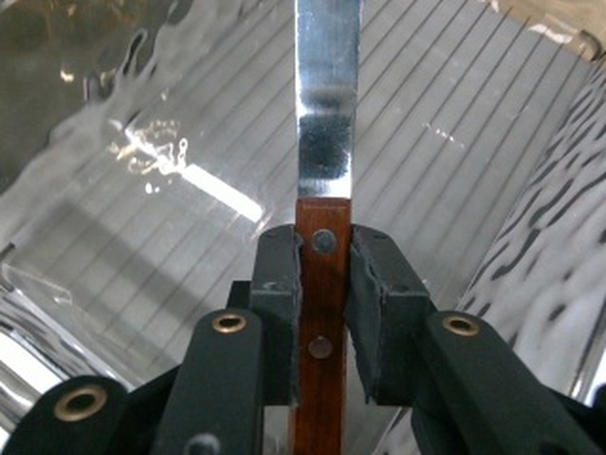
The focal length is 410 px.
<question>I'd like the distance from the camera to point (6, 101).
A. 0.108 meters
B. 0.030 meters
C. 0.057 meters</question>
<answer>A.</answer>
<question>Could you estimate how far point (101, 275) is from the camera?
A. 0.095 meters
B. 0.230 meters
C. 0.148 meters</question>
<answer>C.</answer>
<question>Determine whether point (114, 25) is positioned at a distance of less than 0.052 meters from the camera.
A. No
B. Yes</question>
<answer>A.</answer>
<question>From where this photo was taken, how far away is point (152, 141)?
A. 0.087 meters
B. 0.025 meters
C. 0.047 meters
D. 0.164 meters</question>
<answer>D.</answer>
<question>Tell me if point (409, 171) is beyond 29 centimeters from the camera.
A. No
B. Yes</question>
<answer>A.</answer>
